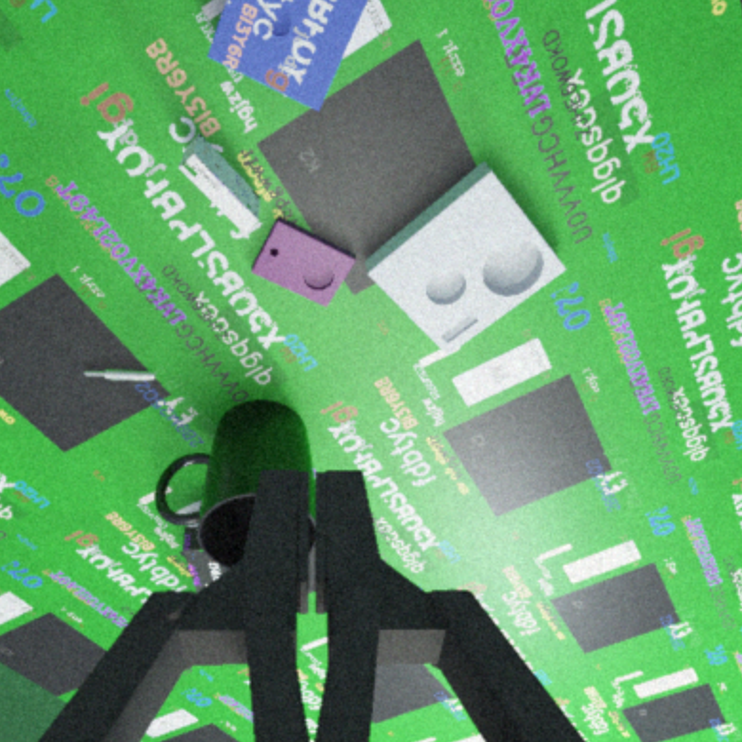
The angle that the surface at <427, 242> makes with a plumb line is 89°.
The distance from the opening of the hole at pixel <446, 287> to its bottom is 1.0 cm.
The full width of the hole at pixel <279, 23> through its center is 1.3 cm.
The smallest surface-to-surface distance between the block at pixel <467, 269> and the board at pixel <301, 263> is 1.0 cm.
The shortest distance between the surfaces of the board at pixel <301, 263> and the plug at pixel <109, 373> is 13.0 cm.
